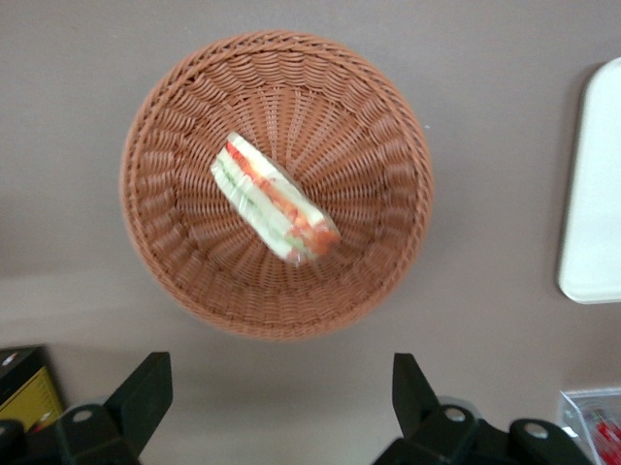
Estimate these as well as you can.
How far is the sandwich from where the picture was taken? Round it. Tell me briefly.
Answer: Its depth is about 31 centimeters.
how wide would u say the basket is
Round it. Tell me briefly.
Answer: Around 29 centimeters across.
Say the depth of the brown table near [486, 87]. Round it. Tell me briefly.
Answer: Roughly 38 centimeters.
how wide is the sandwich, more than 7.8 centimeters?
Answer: no
